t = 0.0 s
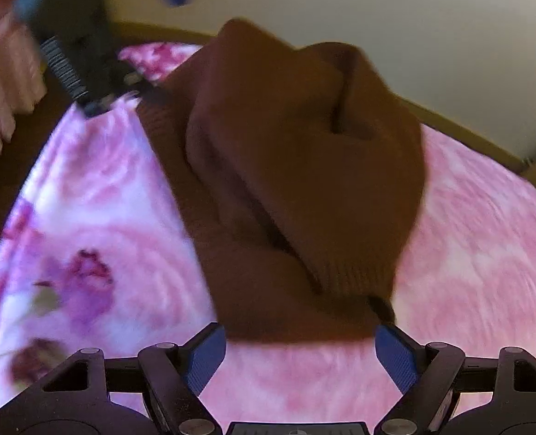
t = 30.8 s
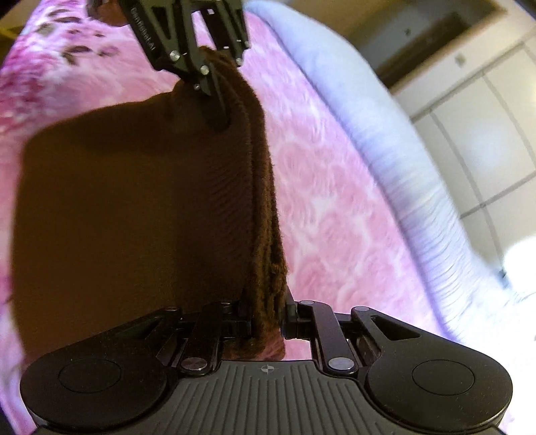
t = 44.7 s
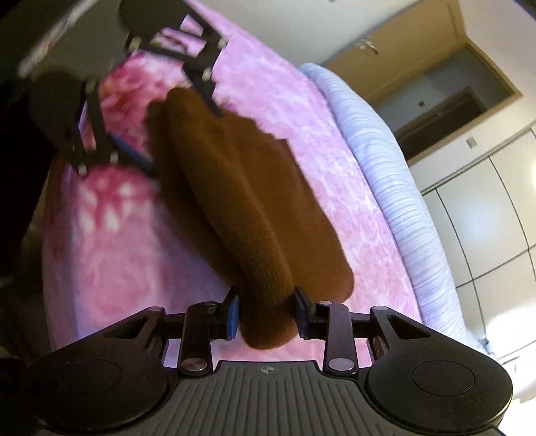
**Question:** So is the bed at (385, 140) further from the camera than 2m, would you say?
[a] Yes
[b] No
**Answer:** [b]

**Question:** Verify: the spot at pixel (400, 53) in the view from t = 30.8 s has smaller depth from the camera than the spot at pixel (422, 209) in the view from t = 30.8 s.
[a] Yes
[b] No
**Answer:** [b]

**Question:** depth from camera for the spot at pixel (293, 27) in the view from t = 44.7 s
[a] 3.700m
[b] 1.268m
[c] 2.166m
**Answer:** [b]

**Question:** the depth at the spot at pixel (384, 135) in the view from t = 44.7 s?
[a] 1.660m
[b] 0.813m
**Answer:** [b]

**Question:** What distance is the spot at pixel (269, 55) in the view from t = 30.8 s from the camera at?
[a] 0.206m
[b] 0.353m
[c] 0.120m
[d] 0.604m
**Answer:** [d]

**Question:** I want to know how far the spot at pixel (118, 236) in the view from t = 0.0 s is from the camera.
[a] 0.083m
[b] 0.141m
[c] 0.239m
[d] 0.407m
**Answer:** [c]

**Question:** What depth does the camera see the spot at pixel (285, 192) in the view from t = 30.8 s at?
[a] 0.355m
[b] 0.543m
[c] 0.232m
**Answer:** [a]

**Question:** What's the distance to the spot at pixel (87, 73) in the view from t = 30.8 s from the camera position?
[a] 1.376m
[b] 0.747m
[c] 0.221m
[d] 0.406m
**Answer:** [c]

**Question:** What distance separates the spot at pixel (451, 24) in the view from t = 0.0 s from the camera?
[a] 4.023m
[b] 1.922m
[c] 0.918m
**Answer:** [c]

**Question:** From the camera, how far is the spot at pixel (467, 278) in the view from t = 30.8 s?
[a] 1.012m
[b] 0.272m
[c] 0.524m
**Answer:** [c]

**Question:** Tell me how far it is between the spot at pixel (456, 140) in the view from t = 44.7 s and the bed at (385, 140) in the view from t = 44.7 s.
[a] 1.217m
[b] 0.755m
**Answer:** [a]

